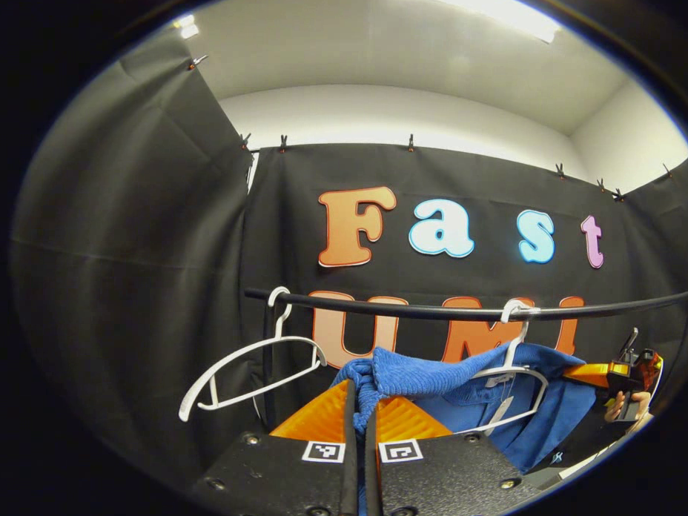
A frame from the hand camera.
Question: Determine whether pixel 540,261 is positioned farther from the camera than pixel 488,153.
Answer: no

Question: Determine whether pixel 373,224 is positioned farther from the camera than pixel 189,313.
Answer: yes

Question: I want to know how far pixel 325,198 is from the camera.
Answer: approx. 83.6cm

